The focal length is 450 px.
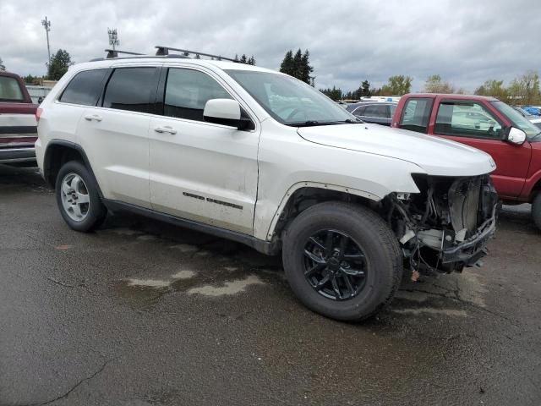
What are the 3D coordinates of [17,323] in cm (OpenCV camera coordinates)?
(-177, 84, 315)

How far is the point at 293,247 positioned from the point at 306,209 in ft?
1.00

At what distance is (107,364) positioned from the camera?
272 cm

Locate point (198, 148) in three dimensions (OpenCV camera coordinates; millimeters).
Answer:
(-614, -463, 3836)

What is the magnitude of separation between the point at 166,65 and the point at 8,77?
19.6 feet

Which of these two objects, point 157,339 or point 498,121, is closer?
point 157,339

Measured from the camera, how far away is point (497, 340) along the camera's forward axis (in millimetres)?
3197

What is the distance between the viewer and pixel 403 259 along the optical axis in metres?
3.25

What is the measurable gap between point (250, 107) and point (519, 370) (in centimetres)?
263

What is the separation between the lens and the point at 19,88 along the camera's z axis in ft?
28.5

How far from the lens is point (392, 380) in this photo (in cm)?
269

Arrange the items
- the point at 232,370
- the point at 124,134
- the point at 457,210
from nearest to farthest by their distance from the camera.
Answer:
the point at 232,370 → the point at 457,210 → the point at 124,134

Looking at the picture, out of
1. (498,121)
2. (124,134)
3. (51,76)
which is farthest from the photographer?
(51,76)

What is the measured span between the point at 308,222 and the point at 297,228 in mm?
119

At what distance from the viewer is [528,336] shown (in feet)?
10.7

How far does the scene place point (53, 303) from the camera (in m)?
3.50

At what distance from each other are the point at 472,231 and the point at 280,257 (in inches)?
74.8

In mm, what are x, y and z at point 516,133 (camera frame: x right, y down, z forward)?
(3196, -905, 5855)

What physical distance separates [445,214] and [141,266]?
275cm

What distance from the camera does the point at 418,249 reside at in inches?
126

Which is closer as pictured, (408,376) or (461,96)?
(408,376)

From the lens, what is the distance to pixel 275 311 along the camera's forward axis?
3.48 m

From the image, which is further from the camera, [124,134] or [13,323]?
[124,134]
